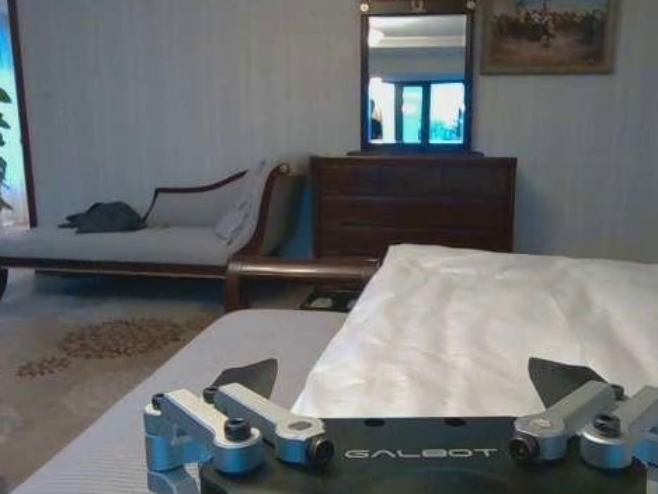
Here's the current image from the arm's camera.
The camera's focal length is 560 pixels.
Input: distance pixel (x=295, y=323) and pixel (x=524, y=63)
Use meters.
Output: Around 2.51 m.
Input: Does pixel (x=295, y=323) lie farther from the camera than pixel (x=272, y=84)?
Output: no
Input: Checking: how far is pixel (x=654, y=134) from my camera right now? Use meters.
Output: Roughly 3.22 m.
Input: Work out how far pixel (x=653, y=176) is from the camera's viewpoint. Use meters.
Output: Close to 3.27 m.
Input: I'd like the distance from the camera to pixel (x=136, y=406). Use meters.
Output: Depth: 1.13 m.
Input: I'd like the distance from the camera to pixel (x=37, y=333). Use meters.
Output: Approximately 2.90 m.
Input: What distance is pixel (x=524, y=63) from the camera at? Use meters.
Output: 3.29 m or so.
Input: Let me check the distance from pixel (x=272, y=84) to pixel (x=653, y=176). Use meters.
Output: They're about 2.47 m apart.
